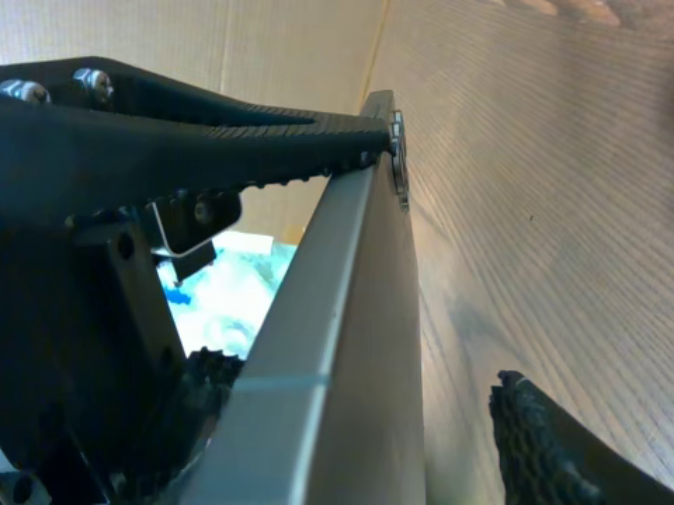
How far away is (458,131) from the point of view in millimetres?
384

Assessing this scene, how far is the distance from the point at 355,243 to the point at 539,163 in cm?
24.1

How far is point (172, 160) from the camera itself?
0.071 m

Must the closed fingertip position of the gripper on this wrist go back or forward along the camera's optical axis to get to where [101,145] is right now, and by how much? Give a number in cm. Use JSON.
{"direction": "back", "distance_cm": 2.7}

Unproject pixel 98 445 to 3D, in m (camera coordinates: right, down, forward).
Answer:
(-0.057, 0.046, 0.114)

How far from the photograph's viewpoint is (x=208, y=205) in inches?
6.96

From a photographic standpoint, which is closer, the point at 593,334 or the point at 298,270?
the point at 298,270

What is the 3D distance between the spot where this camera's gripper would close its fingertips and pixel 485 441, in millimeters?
231

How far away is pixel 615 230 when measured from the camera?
0.677ft

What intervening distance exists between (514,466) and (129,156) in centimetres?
7.8

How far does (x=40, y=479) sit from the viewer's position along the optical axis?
0.101 meters

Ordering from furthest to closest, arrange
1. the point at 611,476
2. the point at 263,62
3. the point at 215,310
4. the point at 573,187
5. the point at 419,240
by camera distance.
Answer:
1. the point at 215,310
2. the point at 263,62
3. the point at 419,240
4. the point at 573,187
5. the point at 611,476

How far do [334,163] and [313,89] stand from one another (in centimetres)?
66.3

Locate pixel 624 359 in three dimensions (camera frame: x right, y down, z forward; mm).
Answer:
(129, 48, 192)

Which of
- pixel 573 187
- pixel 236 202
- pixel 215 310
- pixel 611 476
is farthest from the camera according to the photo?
pixel 215 310

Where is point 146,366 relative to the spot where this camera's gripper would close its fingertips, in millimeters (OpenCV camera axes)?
(-61, -3, 37)

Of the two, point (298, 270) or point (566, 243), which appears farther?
point (566, 243)

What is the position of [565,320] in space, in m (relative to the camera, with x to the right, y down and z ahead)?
(0.121, 0.036, 0.232)

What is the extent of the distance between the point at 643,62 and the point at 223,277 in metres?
0.814

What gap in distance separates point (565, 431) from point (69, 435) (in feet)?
0.328

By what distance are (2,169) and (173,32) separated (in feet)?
2.231

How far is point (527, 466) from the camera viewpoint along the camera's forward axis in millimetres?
66

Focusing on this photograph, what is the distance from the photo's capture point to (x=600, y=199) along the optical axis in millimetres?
219

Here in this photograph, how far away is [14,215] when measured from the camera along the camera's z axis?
6.9 centimetres

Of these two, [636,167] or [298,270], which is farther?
[636,167]

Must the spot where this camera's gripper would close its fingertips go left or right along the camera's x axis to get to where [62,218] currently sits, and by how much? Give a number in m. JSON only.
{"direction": "left", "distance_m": 0.049}

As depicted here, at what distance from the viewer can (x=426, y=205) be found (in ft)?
1.413
